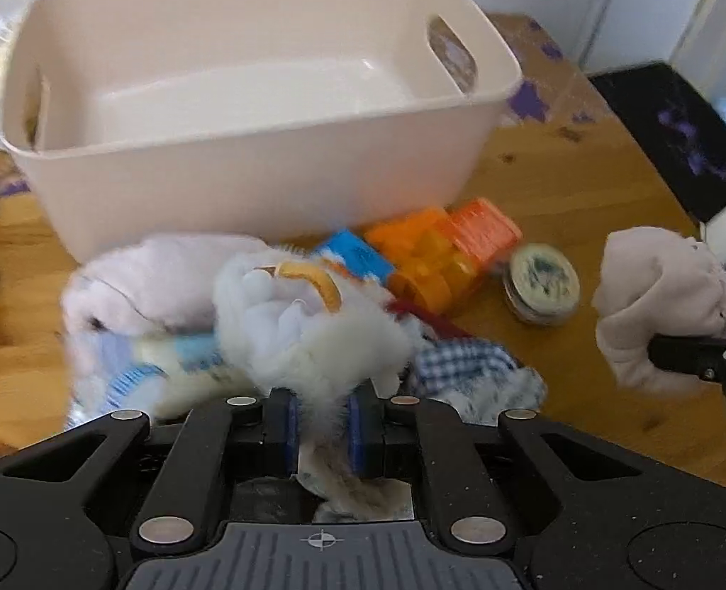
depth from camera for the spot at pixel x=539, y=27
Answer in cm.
Roughly 56.1 centimetres.

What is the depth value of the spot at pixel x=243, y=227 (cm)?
Roughly 29.5 centimetres.

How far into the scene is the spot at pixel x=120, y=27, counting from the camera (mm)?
Roughly 334 millimetres.

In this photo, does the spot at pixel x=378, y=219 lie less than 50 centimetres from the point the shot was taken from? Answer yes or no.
Yes.

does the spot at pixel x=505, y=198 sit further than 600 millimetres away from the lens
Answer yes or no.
No.

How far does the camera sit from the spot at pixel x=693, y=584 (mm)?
Roughly 48 millimetres.

